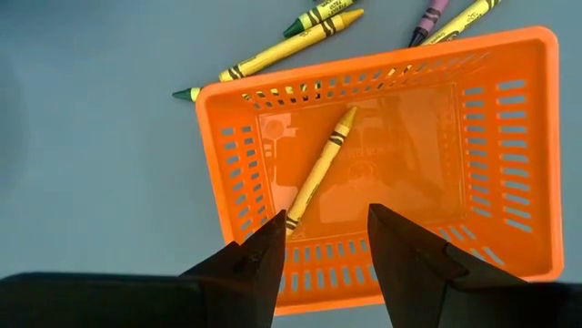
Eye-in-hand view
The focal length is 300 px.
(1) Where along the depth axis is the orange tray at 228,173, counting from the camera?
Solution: ~139 mm
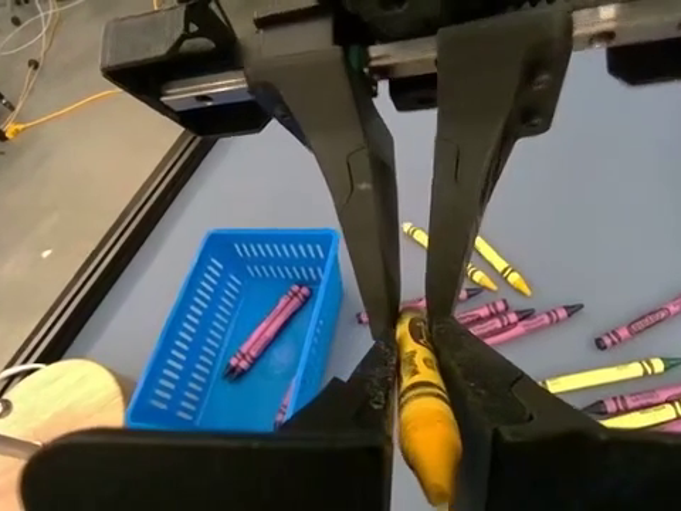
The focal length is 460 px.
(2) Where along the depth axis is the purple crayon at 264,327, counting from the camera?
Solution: ~351 mm
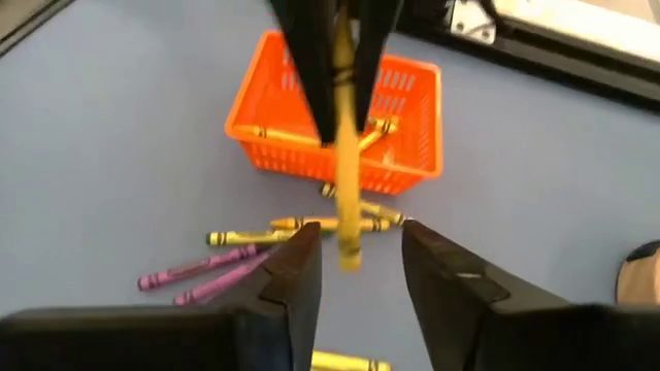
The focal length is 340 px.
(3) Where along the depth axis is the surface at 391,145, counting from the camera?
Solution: ~305 mm
